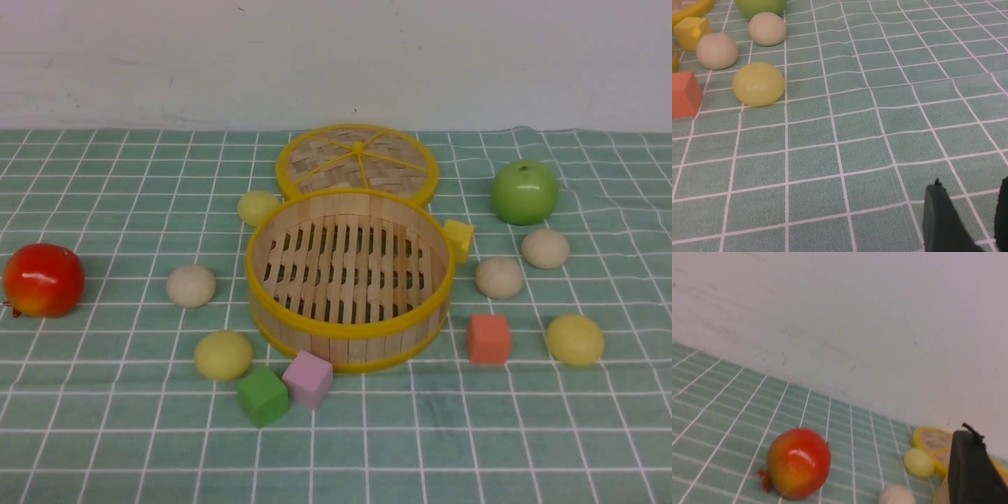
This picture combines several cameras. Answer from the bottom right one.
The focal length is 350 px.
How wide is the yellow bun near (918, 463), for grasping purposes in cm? 5.3
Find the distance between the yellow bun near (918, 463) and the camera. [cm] 55.5
